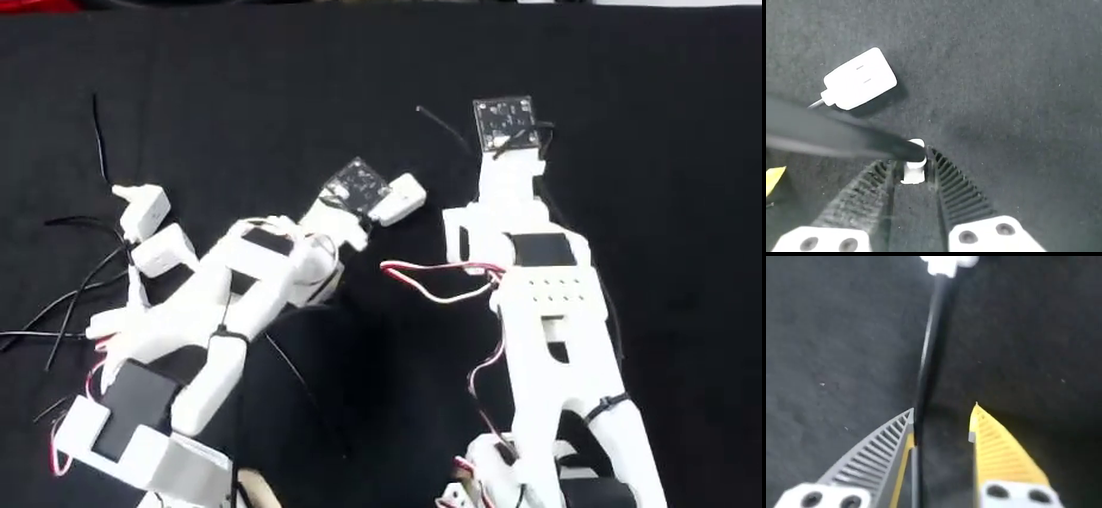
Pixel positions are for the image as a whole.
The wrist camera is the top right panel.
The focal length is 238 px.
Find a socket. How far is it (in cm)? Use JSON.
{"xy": [859, 79], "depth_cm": 17.4}
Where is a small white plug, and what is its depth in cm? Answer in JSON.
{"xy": [913, 167], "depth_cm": 12.1}
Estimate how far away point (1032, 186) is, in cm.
19.2
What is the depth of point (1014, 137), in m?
0.196
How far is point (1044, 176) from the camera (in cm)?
19.3
